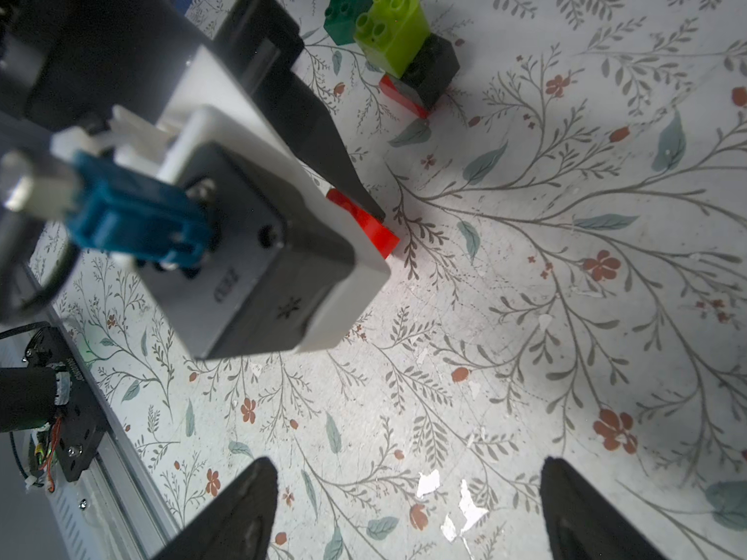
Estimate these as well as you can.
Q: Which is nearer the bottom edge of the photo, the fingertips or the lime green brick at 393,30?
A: The fingertips.
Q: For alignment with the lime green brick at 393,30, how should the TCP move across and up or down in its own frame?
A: Left: 1.2 centimetres and up: 12.7 centimetres.
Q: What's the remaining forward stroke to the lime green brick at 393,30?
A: 16.6 centimetres.
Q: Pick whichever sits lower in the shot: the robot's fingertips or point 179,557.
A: Point 179,557.
